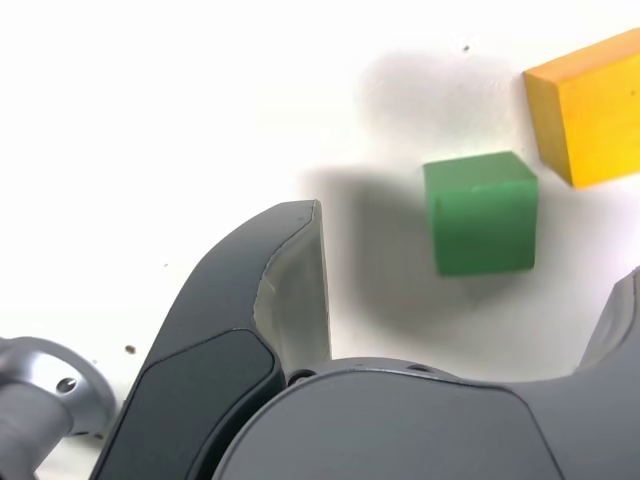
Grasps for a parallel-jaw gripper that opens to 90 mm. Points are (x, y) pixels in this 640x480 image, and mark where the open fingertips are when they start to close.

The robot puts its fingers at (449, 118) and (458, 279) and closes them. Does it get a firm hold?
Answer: Yes

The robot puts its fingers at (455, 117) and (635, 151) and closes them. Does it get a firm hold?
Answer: No

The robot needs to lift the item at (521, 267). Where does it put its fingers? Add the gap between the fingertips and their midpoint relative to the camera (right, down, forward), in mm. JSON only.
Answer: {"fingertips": [[393, 185], [549, 223]], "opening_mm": 73, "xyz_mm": [71, -17, 180]}

